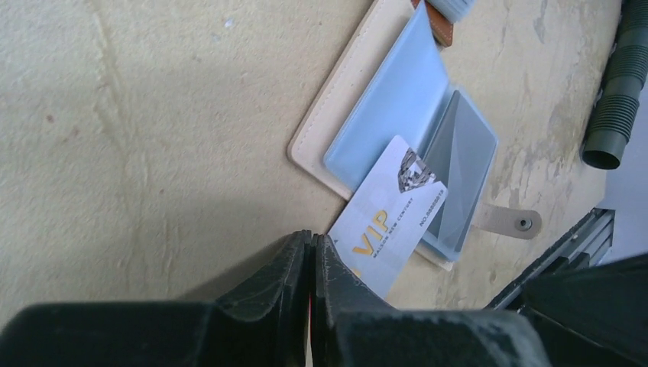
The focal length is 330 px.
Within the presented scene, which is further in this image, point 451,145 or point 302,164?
point 451,145

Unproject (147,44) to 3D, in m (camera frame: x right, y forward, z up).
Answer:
(-0.058, 0.105, 0.045)

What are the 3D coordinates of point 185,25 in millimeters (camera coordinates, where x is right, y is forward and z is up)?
(-49, 112, 55)

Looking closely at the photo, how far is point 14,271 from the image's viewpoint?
9.0 centimetres

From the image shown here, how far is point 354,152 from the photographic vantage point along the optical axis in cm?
15.8

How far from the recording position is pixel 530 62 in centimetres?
30.9

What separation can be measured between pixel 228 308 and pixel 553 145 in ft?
1.38

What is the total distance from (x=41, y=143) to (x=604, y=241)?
0.79 m

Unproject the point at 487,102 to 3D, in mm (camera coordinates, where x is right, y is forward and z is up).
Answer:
(127, 261, 66)

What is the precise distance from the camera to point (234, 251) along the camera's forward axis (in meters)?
0.13

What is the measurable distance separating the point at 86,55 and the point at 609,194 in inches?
31.41

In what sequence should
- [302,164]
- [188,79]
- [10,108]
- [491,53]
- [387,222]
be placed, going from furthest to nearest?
[491,53] > [387,222] > [302,164] > [188,79] > [10,108]

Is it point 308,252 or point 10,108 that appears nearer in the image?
point 10,108

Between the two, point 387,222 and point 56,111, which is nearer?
point 56,111

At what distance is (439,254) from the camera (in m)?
0.21

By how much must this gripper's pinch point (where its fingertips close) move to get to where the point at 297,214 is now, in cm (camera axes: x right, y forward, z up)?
(-0.7, 0.3, 1.1)

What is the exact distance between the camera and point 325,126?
0.500 ft

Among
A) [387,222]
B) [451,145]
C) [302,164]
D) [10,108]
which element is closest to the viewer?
[10,108]

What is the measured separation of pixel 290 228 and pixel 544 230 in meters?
0.36

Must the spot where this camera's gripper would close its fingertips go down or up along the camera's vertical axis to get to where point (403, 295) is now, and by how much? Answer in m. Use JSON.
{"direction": "down", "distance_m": 0.046}

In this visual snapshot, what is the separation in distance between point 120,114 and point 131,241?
0.04m

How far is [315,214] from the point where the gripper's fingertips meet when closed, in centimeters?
1.4

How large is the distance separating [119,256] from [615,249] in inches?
32.33

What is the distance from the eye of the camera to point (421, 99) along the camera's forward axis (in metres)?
0.18

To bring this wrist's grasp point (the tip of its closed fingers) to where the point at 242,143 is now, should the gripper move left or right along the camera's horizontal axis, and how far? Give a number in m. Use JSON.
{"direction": "left", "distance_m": 0.026}

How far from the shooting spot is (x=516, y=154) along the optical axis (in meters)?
0.31

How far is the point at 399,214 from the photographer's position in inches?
7.06
